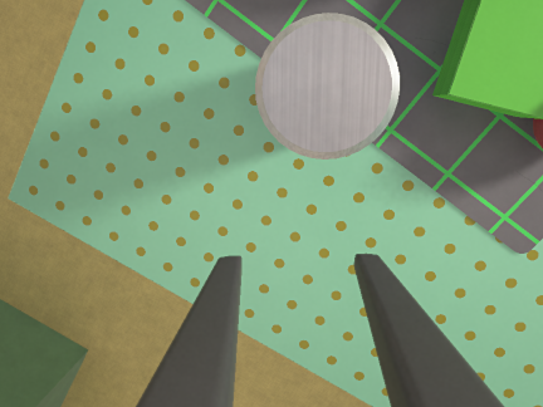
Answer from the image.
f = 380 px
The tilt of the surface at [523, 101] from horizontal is 0°.
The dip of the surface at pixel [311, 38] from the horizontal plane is 0°.
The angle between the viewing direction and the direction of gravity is 17°.
